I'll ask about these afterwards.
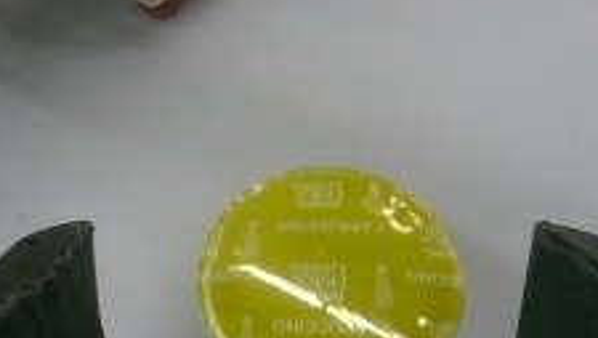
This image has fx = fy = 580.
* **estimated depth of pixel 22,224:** 16.5 cm.
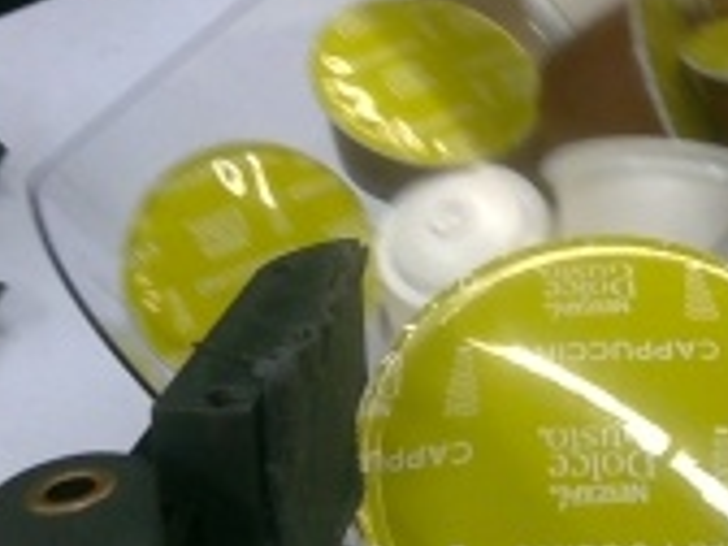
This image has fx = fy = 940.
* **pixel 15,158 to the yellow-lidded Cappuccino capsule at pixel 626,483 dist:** 39.1 cm.
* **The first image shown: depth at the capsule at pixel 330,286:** 12.3 cm.
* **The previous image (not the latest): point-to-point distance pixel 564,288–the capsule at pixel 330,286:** 4.9 cm.
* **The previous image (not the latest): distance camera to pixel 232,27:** 21.7 cm.
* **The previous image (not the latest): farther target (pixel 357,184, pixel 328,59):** Pixel 328,59.
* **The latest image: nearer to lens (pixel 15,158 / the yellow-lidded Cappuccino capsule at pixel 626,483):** The yellow-lidded Cappuccino capsule at pixel 626,483.
